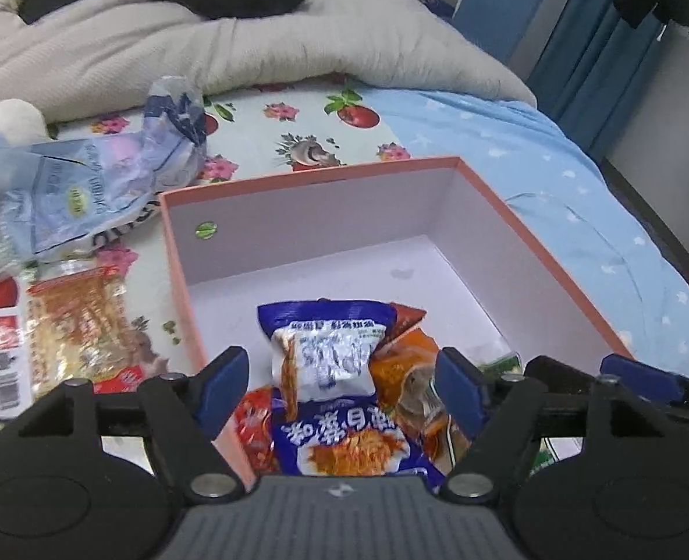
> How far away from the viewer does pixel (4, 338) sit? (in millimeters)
Pixel (4, 338) sits about 302 millimeters away.
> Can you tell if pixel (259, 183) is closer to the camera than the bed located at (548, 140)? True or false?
True.
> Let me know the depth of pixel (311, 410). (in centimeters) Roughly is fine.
About 31 centimeters.
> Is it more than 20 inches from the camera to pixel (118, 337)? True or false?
False.
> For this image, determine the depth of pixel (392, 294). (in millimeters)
It's about 446 millimeters away.
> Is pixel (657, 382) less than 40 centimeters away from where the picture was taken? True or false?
True.
